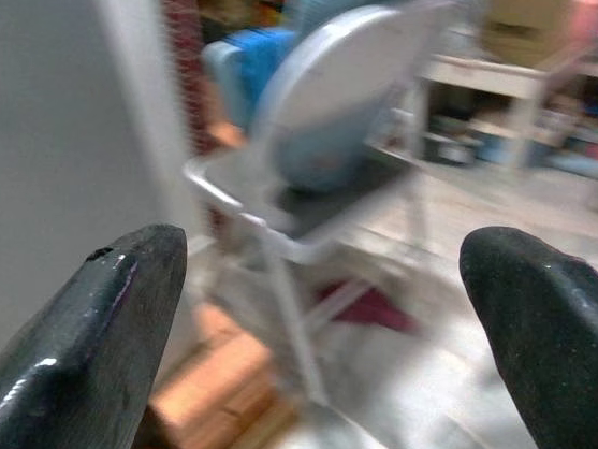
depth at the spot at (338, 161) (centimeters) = 84.7
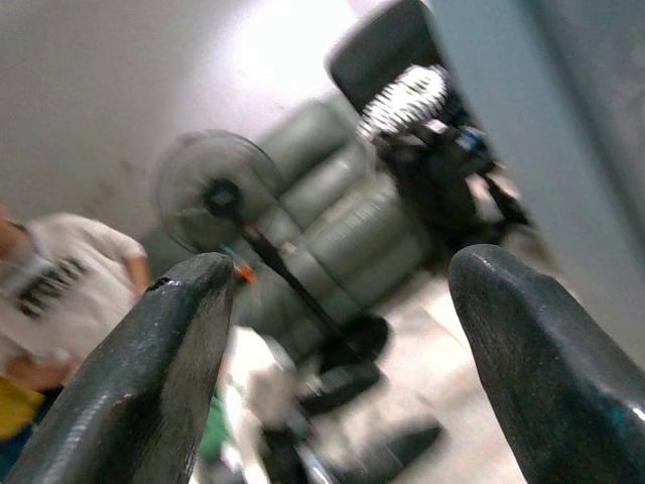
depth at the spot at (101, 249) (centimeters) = 103.1
